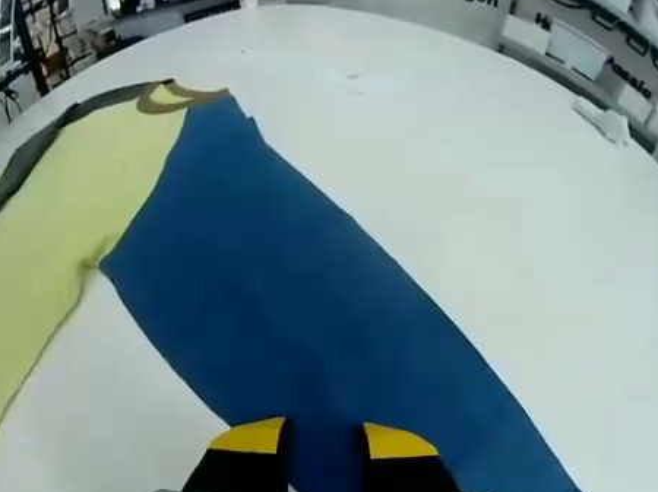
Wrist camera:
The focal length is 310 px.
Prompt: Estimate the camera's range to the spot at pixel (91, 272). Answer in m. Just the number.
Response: 0.151

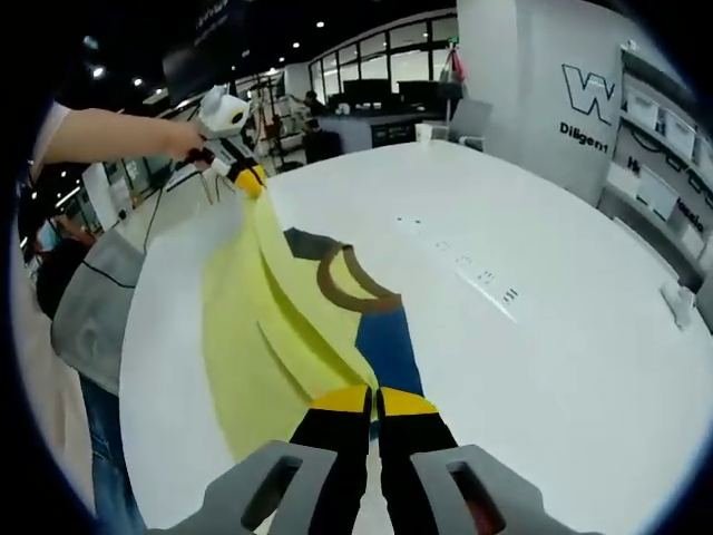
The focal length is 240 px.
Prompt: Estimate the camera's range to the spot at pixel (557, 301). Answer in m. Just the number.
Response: 0.250

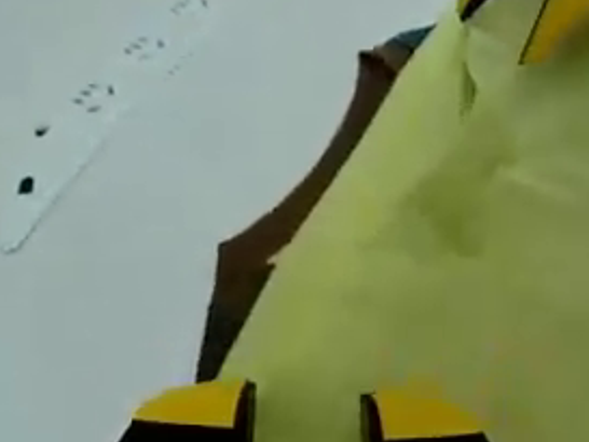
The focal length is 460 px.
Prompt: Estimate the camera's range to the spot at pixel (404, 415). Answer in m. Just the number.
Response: 0.095

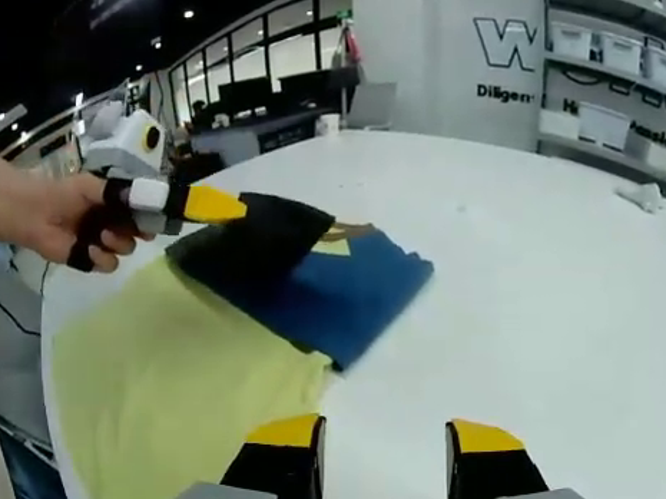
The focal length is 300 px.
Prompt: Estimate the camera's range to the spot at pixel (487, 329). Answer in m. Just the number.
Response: 0.227

